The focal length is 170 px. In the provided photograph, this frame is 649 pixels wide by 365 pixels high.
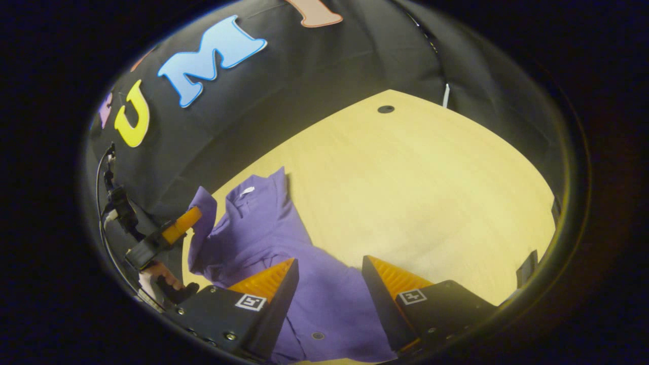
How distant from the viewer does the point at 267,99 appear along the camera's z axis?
0.423 meters

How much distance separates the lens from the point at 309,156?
435mm

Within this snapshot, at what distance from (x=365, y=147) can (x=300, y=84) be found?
32.0 cm

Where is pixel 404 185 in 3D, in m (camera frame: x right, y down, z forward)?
(0.139, -0.002, 0.260)

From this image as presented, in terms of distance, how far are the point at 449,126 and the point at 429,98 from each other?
43.2 centimetres

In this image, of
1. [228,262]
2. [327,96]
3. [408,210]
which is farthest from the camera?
[327,96]

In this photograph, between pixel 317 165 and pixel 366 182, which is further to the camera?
pixel 317 165

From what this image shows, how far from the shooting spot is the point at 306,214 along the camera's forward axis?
0.316 metres

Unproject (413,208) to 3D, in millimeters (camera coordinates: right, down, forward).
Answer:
(140, 38, 228)

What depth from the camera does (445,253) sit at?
0.160m

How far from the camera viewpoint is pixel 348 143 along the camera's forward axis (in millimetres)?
403

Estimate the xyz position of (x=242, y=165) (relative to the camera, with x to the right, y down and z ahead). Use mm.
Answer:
(-321, -93, 572)

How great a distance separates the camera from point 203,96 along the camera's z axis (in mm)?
324

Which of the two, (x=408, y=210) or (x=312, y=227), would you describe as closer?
(x=408, y=210)

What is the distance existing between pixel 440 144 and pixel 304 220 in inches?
13.25

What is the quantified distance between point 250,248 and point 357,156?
1.029 feet

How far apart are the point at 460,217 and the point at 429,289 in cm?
18.6

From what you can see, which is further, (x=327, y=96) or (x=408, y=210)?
(x=327, y=96)

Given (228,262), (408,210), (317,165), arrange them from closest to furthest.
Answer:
1. (408,210)
2. (228,262)
3. (317,165)

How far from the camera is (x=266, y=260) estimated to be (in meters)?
0.259

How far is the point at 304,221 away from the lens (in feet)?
1.004

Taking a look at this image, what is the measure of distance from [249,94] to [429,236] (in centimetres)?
58.7

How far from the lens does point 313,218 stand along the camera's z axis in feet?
0.993
